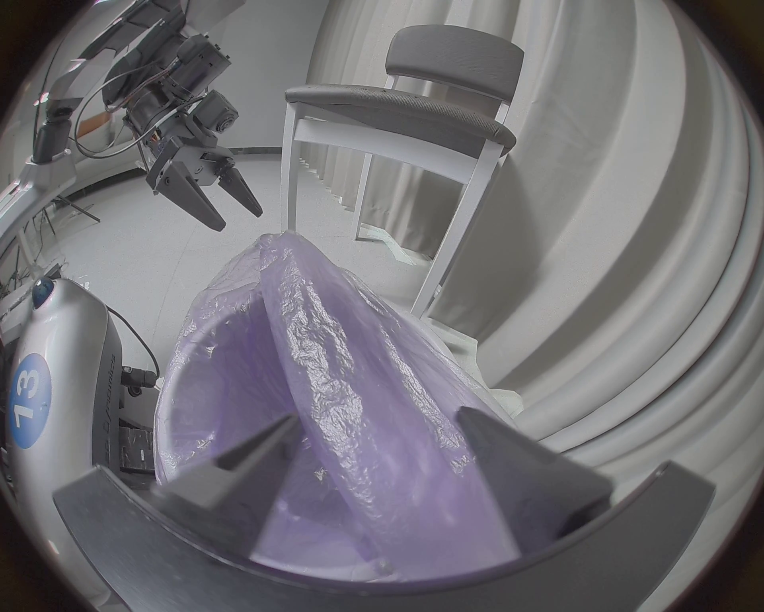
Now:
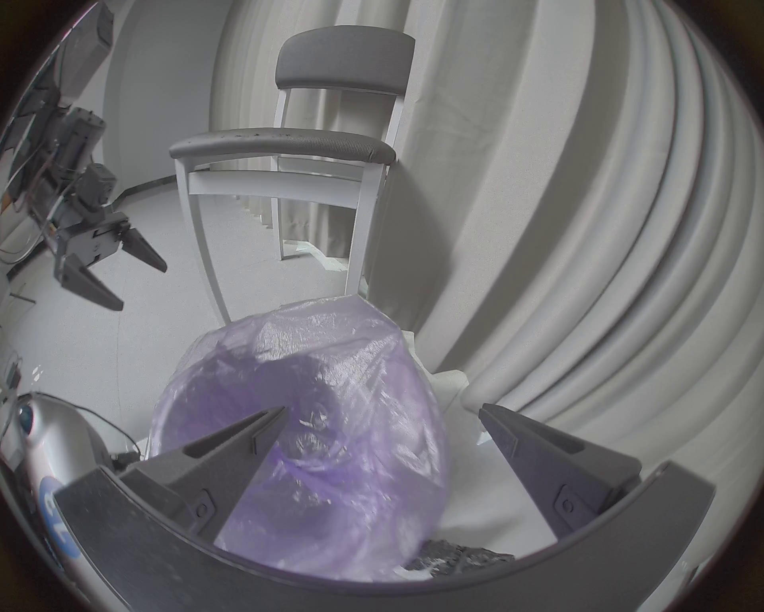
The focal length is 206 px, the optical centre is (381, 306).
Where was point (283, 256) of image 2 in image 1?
[358, 236]
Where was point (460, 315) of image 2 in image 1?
[542, 327]
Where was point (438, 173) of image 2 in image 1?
[545, 175]
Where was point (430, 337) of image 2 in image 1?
[498, 347]
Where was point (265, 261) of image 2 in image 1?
[339, 237]
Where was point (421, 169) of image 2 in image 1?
[529, 168]
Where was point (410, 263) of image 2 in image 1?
[496, 263]
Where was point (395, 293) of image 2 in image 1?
[472, 292]
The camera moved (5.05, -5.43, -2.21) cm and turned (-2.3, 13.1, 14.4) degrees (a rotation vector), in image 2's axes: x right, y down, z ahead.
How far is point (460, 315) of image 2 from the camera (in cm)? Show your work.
Same point in image 1: (542, 327)
Lens distortion: too large to triangulate
Estimated depth: about 37.6 cm
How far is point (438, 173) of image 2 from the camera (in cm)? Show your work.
Same point in image 1: (545, 175)
Lens distortion: too large to triangulate
Estimated depth: about 31.6 cm
